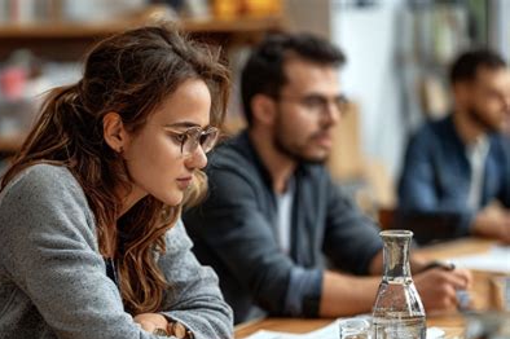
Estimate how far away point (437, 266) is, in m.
2.651
